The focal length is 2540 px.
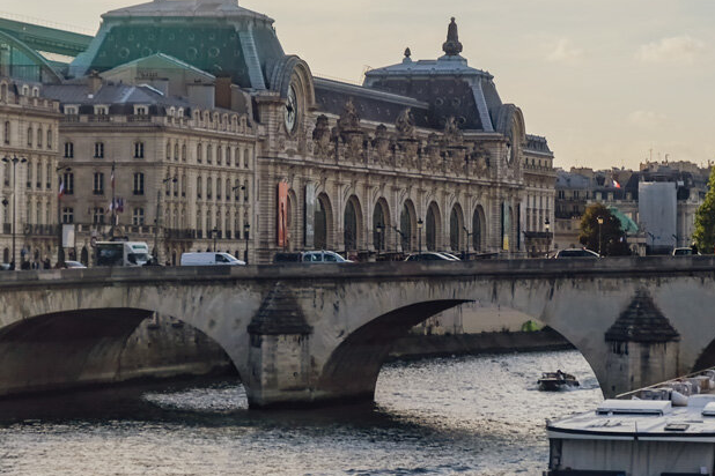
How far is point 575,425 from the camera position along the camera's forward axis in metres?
73.1

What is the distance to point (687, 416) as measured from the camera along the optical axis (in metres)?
77.0

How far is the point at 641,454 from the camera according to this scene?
237 ft

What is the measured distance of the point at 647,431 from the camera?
237 ft

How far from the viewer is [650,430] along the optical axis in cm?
7260
